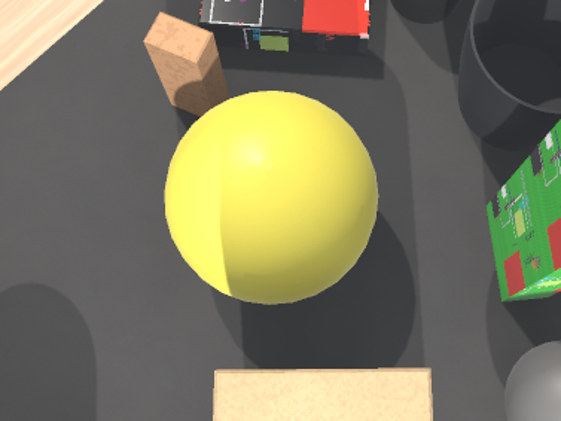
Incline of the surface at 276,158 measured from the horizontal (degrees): 8
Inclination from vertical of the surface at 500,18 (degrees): 7
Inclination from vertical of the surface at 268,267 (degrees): 40
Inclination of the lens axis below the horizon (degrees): 75
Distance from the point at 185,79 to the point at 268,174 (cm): 7
